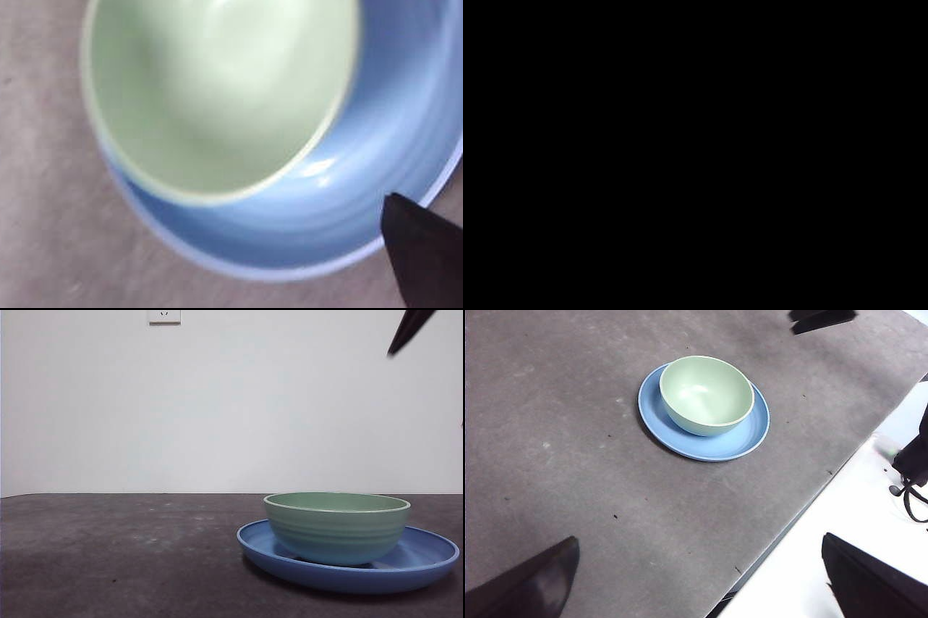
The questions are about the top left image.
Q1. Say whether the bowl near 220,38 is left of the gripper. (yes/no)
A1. no

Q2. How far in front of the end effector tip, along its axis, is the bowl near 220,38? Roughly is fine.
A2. Roughly 18cm ahead of the tips.

